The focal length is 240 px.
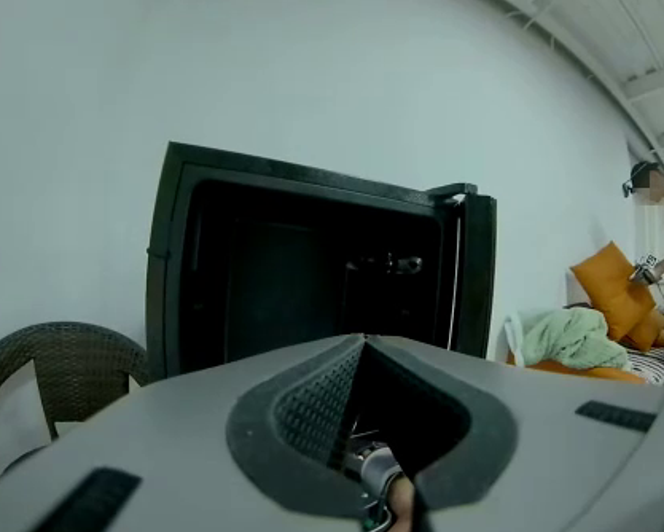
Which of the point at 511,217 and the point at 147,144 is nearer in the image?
the point at 147,144

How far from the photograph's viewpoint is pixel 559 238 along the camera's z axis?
3.581 feet

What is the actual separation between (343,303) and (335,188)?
38.1 cm

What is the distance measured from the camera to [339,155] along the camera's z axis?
2.546ft

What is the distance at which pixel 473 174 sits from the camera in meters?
0.90

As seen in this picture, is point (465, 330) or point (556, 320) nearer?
point (465, 330)

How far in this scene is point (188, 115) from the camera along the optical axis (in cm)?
66.0

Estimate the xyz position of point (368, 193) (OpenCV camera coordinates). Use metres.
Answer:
(0.044, -0.088, 0.280)

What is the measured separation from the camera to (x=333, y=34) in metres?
0.70

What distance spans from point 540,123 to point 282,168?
5.454 feet

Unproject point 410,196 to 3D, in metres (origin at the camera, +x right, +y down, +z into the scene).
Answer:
(0.103, -0.090, 0.298)

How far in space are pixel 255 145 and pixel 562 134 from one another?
1896mm

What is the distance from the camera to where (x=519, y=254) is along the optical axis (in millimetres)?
1018

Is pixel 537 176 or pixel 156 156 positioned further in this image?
pixel 537 176

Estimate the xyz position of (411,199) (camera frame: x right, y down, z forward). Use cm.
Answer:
(10.6, -8.6, 29.9)

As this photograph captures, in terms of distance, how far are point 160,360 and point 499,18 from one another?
7.232 ft

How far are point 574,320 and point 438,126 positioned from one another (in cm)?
107.2

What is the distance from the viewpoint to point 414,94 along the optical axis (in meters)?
0.80

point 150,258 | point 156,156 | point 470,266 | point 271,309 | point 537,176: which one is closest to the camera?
point 150,258

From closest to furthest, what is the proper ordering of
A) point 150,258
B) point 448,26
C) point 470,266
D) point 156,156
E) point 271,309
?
1. point 150,258
2. point 470,266
3. point 271,309
4. point 156,156
5. point 448,26

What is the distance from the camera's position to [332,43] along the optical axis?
0.71 m

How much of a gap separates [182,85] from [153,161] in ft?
0.95

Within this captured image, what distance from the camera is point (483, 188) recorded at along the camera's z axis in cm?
91.9
